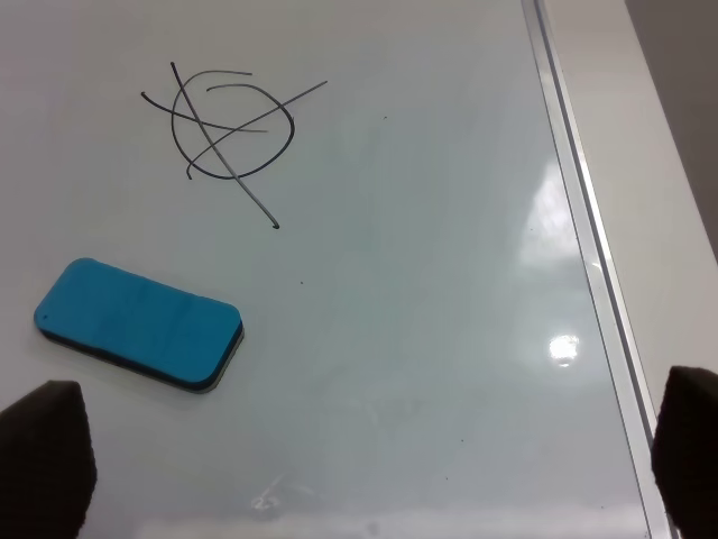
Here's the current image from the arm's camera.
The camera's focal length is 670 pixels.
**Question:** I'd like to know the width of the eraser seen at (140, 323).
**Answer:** 51 millimeters.

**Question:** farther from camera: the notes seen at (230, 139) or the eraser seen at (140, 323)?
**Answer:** The notes.

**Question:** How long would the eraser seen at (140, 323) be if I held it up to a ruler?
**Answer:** 109 millimeters.

